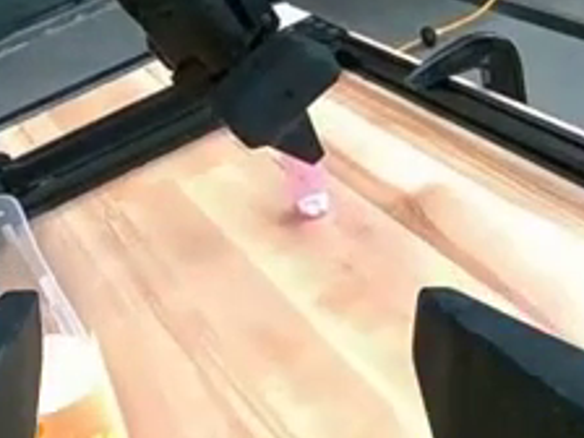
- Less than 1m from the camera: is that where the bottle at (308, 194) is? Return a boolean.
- true
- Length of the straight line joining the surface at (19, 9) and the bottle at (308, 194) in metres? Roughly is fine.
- Measured in 3D, the distance from the surface at (19, 9) to the bottle at (308, 194) is 3.4m.
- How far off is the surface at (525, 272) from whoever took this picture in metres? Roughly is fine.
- The depth at the surface at (525, 272) is 0.5m.
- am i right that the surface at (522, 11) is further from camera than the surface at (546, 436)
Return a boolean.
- true
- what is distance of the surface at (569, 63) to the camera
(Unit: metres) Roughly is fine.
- The surface at (569, 63) lies at roughly 2.4m from the camera.
